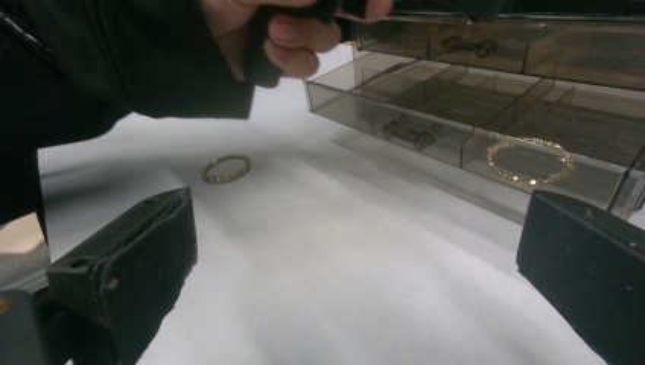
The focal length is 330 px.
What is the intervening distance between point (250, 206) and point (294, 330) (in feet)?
0.36

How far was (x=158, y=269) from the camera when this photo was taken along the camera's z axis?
7.3 centimetres

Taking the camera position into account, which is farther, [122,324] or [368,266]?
[368,266]

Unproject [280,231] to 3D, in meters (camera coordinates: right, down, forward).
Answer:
(-0.028, 0.033, 0.223)

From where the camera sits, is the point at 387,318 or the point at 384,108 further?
the point at 384,108

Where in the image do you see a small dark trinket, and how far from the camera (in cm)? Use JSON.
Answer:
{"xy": [411, 133], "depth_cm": 21.5}

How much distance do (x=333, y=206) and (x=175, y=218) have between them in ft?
0.54

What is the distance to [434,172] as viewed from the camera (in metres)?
0.26

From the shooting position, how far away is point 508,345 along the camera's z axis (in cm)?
14.4

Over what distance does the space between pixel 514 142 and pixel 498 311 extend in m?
0.08

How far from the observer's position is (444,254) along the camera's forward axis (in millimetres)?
190

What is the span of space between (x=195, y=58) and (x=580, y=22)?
8.80 inches

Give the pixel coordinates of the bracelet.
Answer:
(530, 160)

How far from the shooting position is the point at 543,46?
0.638 ft

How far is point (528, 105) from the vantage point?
0.22m

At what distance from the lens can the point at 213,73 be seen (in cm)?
21.9

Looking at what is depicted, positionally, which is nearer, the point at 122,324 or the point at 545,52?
the point at 122,324

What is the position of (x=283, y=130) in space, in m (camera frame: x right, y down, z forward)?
(-0.040, -0.055, 0.350)

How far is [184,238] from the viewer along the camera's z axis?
0.08 meters
